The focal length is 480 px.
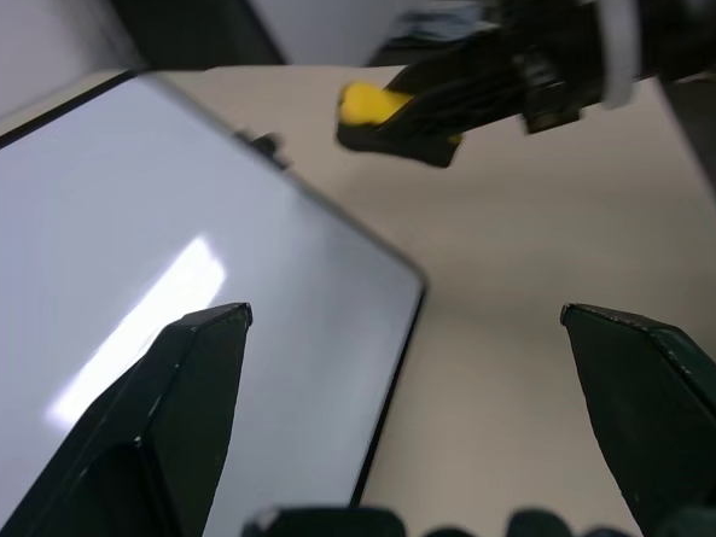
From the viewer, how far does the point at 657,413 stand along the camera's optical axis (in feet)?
0.232

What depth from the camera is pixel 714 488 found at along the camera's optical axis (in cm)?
6.0

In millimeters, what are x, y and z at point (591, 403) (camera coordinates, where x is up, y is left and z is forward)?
(-27, -46, 93)

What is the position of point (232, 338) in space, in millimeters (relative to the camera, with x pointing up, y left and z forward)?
(-14, 24, 92)

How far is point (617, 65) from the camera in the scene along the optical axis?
0.191 metres

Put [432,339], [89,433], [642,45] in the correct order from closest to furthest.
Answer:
[89,433]
[642,45]
[432,339]

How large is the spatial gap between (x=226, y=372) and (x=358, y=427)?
16.0cm

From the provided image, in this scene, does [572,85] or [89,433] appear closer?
[89,433]

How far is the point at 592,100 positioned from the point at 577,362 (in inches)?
6.02

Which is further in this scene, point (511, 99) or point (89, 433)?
point (511, 99)

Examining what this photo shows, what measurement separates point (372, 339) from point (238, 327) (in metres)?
0.181

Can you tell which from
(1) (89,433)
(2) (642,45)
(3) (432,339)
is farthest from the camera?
(3) (432,339)

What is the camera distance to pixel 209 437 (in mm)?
78

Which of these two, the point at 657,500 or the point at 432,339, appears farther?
the point at 432,339

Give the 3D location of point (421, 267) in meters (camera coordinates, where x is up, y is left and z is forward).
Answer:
(0.001, -0.042, 0.316)

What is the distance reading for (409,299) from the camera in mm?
296

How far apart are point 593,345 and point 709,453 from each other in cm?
3.2

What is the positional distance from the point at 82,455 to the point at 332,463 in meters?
0.180

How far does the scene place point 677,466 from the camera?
0.218 ft

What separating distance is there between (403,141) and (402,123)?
0.039ft

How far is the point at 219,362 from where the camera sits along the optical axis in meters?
0.084

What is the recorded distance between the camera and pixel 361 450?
0.226m

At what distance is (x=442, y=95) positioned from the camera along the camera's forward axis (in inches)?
8.86
